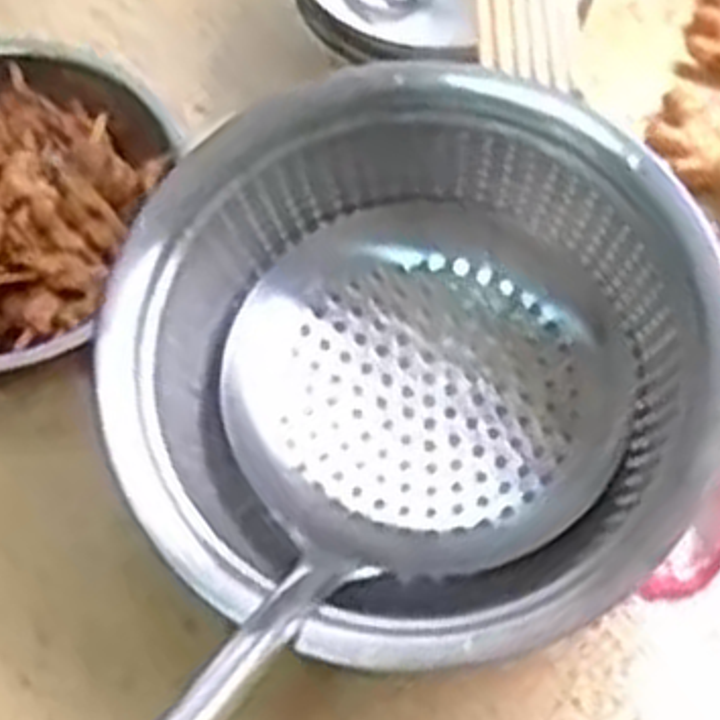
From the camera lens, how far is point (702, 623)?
2.204 feet

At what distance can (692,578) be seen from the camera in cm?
67.9

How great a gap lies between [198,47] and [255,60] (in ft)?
0.107

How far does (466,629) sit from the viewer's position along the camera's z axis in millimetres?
594

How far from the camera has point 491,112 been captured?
26.10 inches

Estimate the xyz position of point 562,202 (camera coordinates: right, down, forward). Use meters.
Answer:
(0.087, -0.068, 0.684)

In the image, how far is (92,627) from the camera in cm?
68.5

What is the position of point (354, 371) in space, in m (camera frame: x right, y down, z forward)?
(-0.002, 0.005, 0.704)

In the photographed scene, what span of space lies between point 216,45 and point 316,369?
24.3 cm

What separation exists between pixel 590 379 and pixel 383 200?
0.409 feet

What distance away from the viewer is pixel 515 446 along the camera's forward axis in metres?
0.687

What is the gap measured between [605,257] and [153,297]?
0.629 ft

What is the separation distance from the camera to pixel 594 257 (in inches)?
26.75

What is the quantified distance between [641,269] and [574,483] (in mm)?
93

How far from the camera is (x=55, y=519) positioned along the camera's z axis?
0.684 m

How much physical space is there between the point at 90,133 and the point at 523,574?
30.9 cm

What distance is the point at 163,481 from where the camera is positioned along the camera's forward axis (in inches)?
25.00

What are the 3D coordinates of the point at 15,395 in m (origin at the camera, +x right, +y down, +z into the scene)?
(-0.161, 0.016, 0.739)
